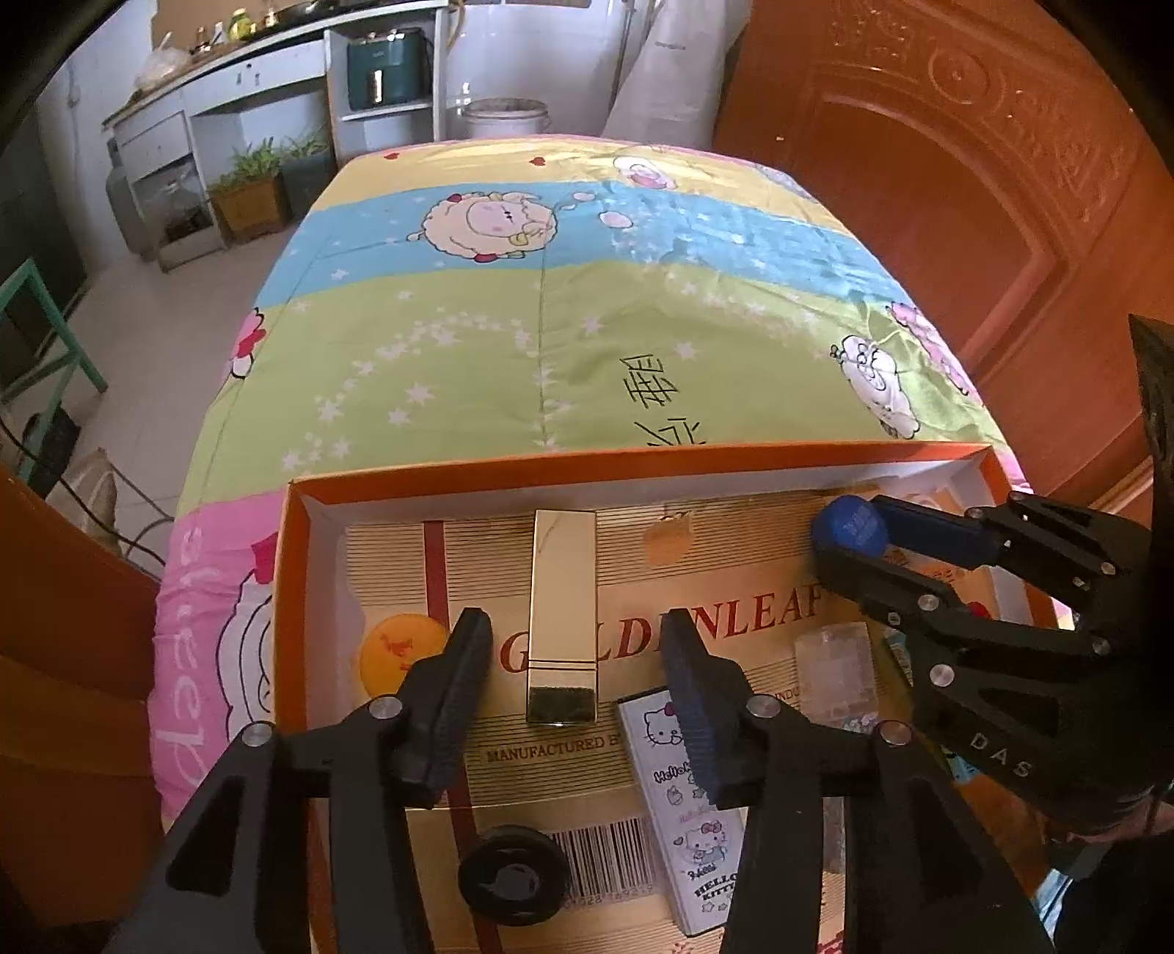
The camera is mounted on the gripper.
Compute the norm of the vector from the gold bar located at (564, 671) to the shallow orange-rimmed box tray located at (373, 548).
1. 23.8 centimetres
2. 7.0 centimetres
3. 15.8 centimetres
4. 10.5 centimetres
2.
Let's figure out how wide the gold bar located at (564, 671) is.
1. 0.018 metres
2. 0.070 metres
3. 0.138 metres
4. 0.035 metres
1.
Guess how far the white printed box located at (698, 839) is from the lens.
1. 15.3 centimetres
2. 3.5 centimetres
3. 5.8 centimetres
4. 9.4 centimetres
4.
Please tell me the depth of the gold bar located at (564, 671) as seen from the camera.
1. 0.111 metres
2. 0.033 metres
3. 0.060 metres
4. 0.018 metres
1.
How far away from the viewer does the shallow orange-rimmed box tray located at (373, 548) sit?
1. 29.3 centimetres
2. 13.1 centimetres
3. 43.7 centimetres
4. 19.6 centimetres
2.
